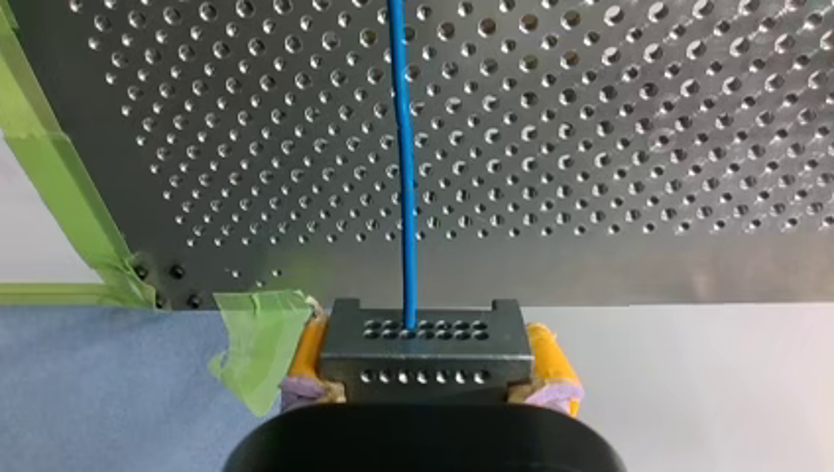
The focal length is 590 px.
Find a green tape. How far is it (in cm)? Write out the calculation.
Position in the image: (264, 315)
Edges: (253, 411), (263, 293)
Size in pixels = √((263 − 253)² + (411 − 293)²) = 118 px
Real size ≈ 8.5 cm
Depth = focal length × real size / size in pixels = 590 × 8.5 / 118 = 42.5 cm
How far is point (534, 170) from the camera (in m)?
0.344
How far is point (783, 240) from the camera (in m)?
0.358
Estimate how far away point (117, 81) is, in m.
0.334
